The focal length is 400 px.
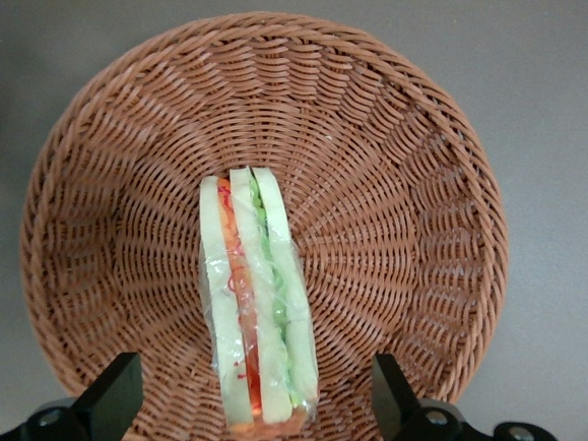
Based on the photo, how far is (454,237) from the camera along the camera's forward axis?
0.251 metres

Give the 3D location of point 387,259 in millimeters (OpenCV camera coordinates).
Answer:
(65, 27, 275)

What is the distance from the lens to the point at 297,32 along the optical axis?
22.7 centimetres

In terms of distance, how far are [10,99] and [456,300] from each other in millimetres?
337

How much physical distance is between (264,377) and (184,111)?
18.5 centimetres

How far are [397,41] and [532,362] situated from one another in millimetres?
258

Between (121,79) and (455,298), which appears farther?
(455,298)

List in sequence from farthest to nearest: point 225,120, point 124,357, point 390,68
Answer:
point 225,120 → point 390,68 → point 124,357

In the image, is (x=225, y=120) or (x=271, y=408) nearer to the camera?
(x=271, y=408)

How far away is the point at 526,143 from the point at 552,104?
32 mm

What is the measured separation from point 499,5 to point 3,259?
40.1 cm

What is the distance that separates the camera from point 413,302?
10.97 inches

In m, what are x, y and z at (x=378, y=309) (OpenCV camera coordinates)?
(0.059, 0.063, 0.277)

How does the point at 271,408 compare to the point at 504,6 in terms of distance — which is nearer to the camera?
the point at 271,408

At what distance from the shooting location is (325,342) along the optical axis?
28.0cm

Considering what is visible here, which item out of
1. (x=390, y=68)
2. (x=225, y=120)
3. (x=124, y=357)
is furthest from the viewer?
(x=225, y=120)

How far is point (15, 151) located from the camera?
0.283m

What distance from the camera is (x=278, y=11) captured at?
10.91 inches

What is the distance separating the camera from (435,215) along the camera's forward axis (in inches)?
10.31

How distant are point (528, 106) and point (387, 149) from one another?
0.355 ft

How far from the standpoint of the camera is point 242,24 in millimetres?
230

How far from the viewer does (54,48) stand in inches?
10.92

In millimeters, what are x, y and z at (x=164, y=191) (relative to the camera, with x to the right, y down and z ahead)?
(-92, -20, 278)
